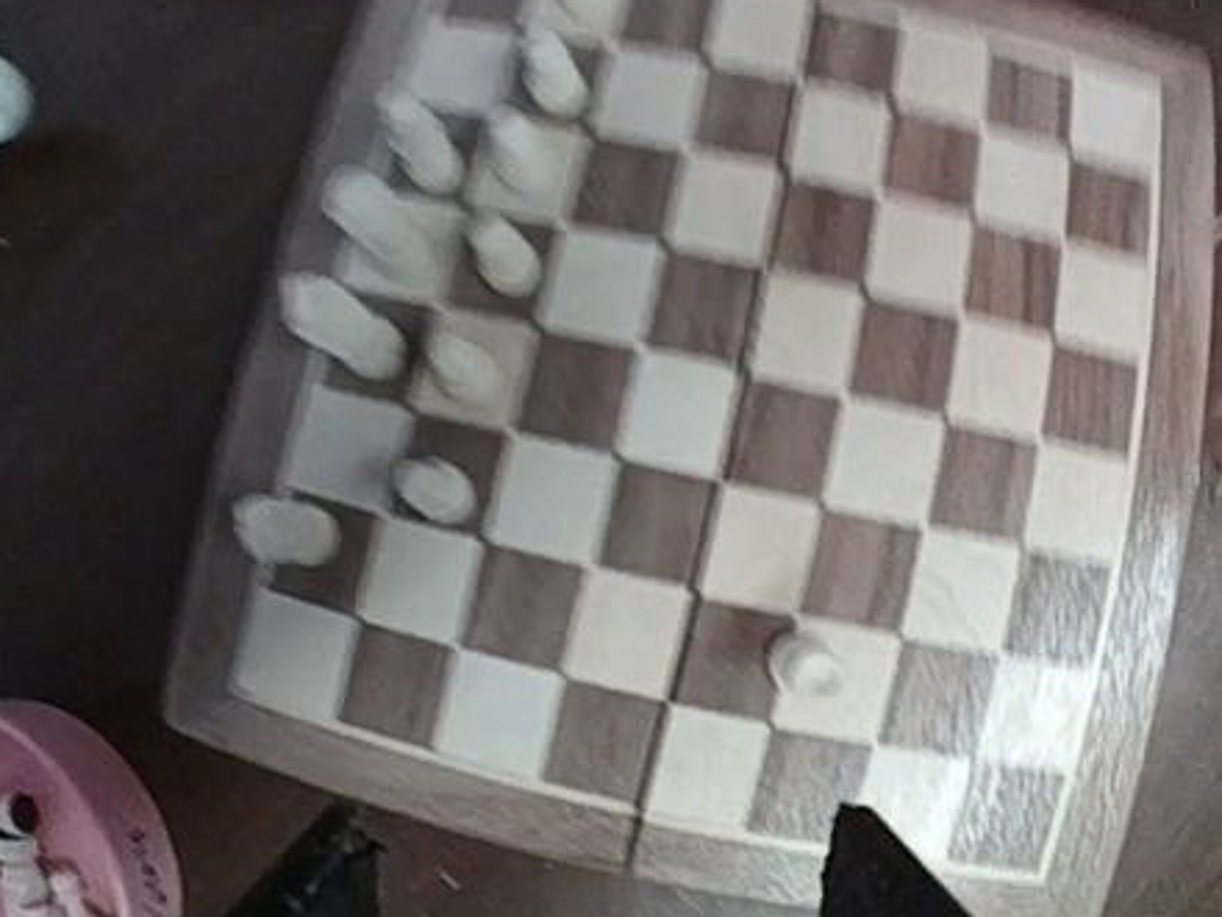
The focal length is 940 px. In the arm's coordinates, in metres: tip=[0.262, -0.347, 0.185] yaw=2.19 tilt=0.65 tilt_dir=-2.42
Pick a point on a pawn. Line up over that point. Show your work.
Pawn: pixel (506, 259)
Going straight down, the gripper lands at: (646, 693)
Gap right in the picture ≈ -0.037 m
Gap up in the picture ≈ 0.117 m
Picture right, in the arm's axes = (cos(yaw), sin(yaw)) = (cos(2.19), sin(2.19)) = (-0.580, 0.814)
Picture up, in the arm's axes = (-sin(yaw), cos(yaw)) = (-0.814, -0.580)
Move = gap right · picture right + gap up · picture up = -0.037 · (-0.580, 0.814) + 0.117 · (-0.814, -0.580) = (-0.074, -0.098) m
Target = tip + move = (0.262, -0.347) + (-0.074, -0.098) = (0.188, -0.445) m
Distance to move = √((-0.074)² + (-0.098)²) = 0.123 m
Lined up before the move (within 0.02 m)? 0.123 ≥ 0.02, so no
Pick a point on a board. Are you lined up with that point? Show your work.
Board: pixel (854, 362)
Going straight down, the gripper lands at: (646, 693)
Gap right in the picture ≈ 0.059 m
Gap up in the picture ≈ 0.089 m
Picture right, in the arm's axes = (cos(yaw), sin(yaw)) = (cos(2.19), sin(2.19)) = (-0.580, 0.814)
Picture up, in the arm's axes = (-sin(yaw), cos(yaw)) = (-0.814, -0.580)
Move = gap right · picture right + gap up · picture up = 0.059 · (-0.580, 0.814) + 0.089 · (-0.814, -0.580) = (-0.107, -0.004) m
Target = tip + move = (0.262, -0.347) + (-0.107, -0.004) = (0.155, -0.351) m
Distance to move = √((-0.107)² + (-0.004)²) = 0.107 m
Lined up (within 0.02 m)? 0.107 ≥ 0.02, so no
